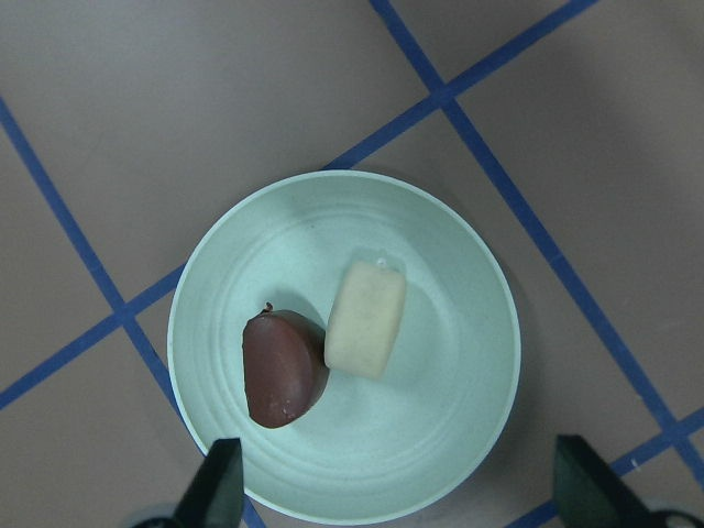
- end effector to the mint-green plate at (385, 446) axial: 14 cm
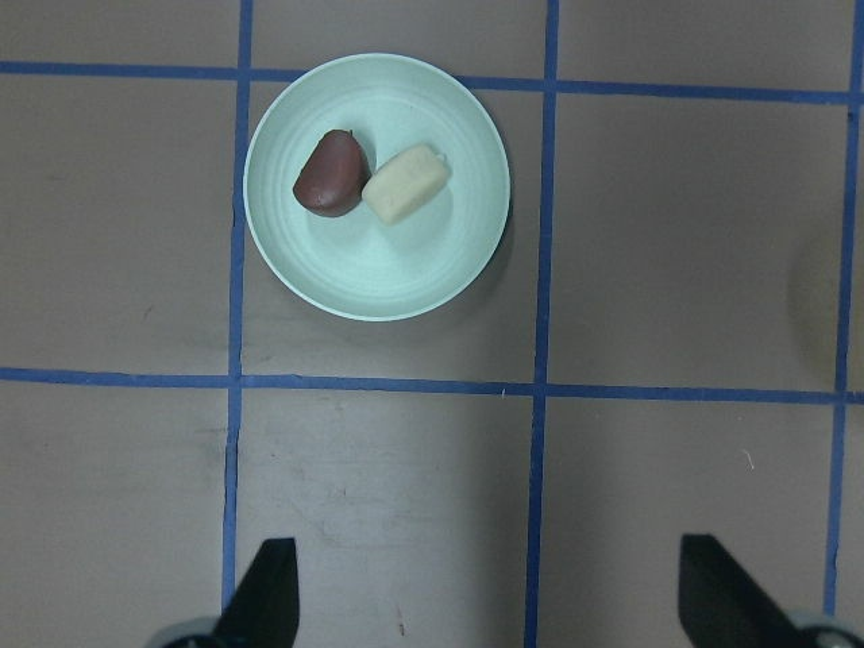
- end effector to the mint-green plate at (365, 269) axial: 34 cm
